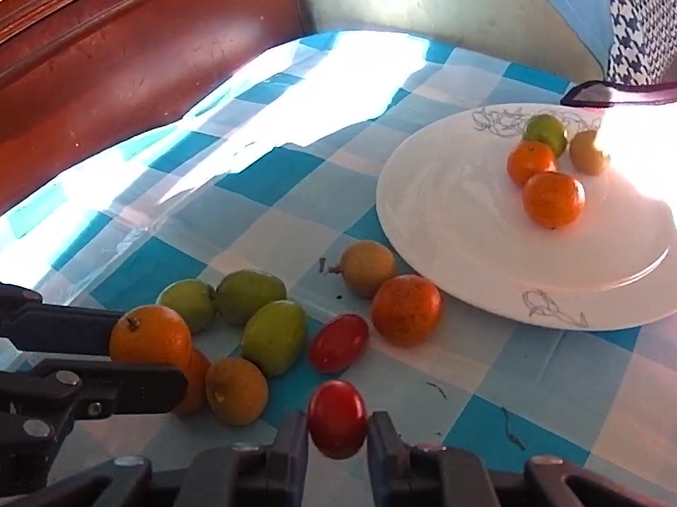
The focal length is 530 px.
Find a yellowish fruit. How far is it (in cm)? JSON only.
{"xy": [235, 386], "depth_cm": 21.8}
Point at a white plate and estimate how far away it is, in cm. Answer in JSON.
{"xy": [624, 267], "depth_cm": 24.0}
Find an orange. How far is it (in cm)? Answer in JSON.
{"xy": [553, 200], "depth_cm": 25.6}
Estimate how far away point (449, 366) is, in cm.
22.9
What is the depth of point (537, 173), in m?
0.28
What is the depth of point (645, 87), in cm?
33.7
